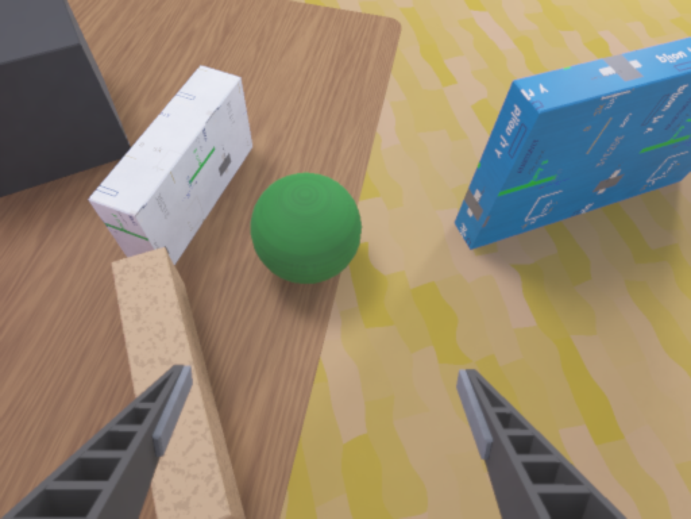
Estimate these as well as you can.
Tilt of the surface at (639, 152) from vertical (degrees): 0
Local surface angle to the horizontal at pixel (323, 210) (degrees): 23
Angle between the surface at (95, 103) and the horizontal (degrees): 90
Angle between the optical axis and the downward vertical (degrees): 31
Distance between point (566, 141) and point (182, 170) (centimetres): 21.3
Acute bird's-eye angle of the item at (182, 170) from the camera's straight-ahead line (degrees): 17
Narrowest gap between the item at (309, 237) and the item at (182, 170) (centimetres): 4.4
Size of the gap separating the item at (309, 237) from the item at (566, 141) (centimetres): 7.2
